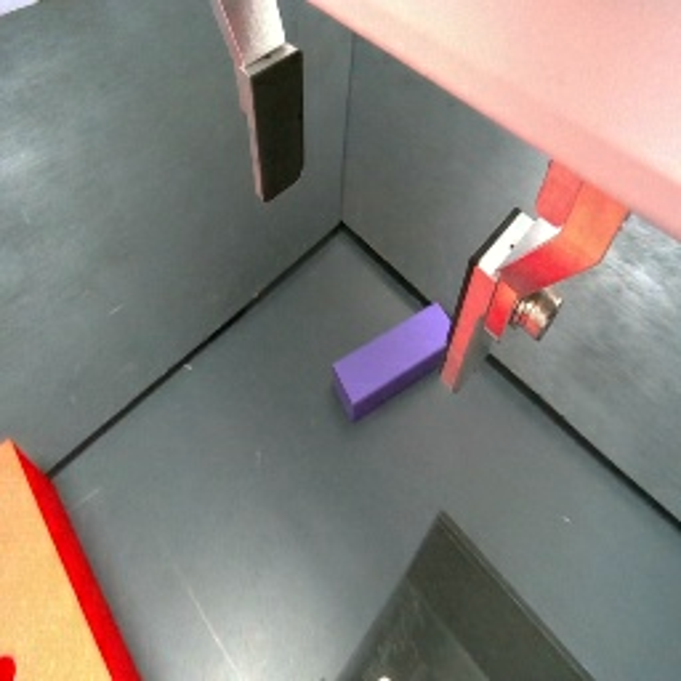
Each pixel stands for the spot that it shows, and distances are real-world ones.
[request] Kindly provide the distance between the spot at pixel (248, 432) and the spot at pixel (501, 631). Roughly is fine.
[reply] Approximately 19 centimetres.
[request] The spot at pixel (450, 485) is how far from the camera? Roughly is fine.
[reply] Approximately 29 centimetres.
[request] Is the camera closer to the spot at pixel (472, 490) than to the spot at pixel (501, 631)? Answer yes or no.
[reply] No.
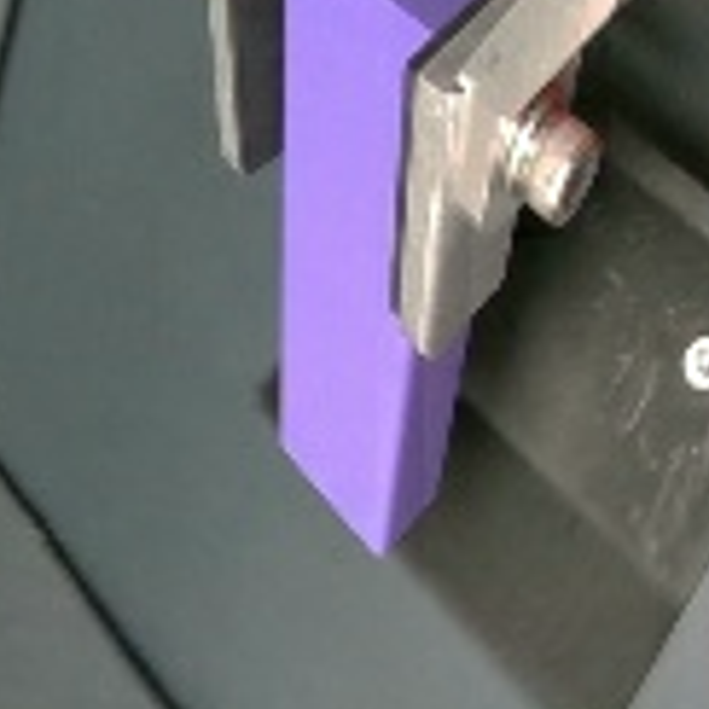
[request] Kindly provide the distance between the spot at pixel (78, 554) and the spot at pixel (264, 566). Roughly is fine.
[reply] Approximately 10 centimetres.
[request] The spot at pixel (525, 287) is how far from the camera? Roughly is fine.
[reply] Approximately 25 centimetres.
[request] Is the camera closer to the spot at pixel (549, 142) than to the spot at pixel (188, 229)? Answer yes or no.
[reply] Yes.
